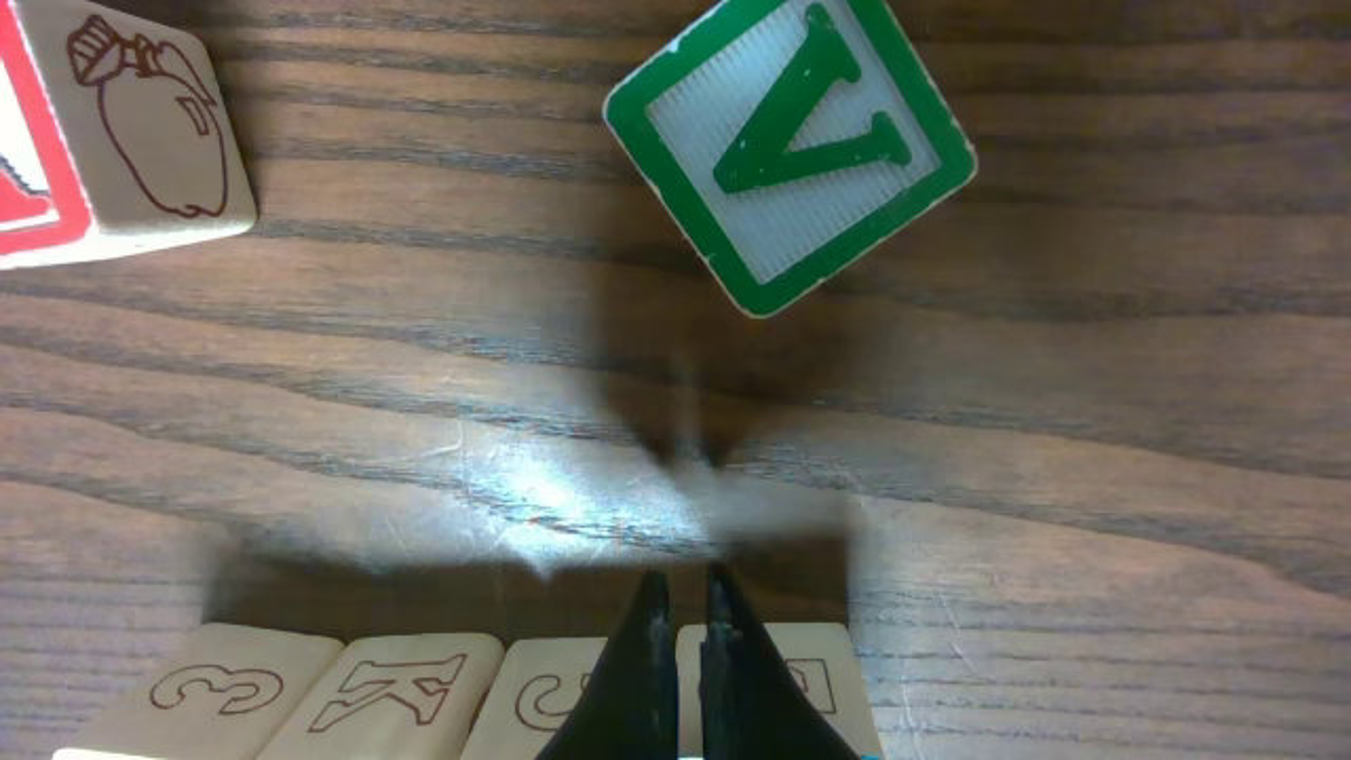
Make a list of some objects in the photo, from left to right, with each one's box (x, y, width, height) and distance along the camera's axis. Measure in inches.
1. wooden letter block: [0, 0, 258, 268], 3.3 in
2. wooden letter block: [55, 625, 287, 135], 4.3 in
3. wooden letter block: [260, 633, 242, 127], 4.3 in
4. green letter block: [604, 0, 371, 317], 2.8 in

